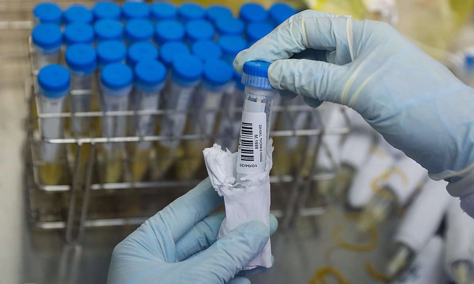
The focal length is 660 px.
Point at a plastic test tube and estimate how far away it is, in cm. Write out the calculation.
Position in the image: (51, 125)
Opposite edges: (50, 184), (53, 64)
Apparent size = √((53 - 50)² + (184 - 64)²) = 120 px
Physical size ≈ 10.0 cm
Distance from the camera = focal length · physical size / apparent size = 660 · 10.0 / 120 = 55.0 cm
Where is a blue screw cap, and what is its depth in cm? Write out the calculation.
Position in the image: (256, 74)
Opposite edges: (244, 63), (270, 89)
Apparent size = √((270 - 244)² + (89 - 63)²) = 37 px
Physical size ≈ 2.4 cm
Distance from the camera = focal length · physical size / apparent size = 660 · 2.4 / 37 = 42.8 cm
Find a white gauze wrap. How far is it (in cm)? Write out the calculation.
Position in the image: (241, 195)
Opposite edges: (219, 145), (268, 267)
Apparent size = √((268 - 219)² + (267 - 145)²) = 131 px
Physical size ≈ 9.0 cm
Distance from the camera = focal length · physical size / apparent size = 660 · 9.0 / 131 = 45.3 cm
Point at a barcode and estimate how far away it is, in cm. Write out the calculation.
Position in the image: (246, 142)
Opposite edges: (246, 122), (247, 160)
Apparent size = √((247 - 246)² + (160 - 122)²) = 38 px
Physical size ≈ 2.5 cm
Distance from the camera = focal length · physical size / apparent size = 660 · 2.5 / 38 = 43.4 cm
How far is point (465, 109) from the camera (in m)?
0.444
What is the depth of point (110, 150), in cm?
60.2
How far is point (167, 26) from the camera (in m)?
0.632
